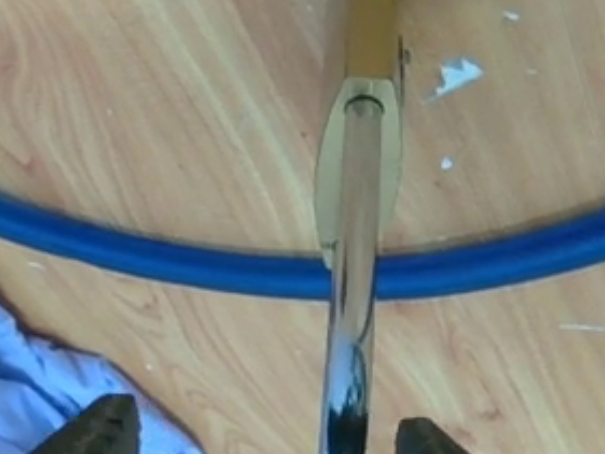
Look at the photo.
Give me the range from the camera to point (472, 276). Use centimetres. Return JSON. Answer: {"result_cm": 25.4}
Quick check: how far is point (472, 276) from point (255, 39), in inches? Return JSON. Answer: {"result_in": 3.4}
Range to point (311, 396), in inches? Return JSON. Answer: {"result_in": 13.8}
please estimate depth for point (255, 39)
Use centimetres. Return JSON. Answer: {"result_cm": 23.0}
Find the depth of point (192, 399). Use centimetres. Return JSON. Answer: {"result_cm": 38.6}
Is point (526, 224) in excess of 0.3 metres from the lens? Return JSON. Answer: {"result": false}
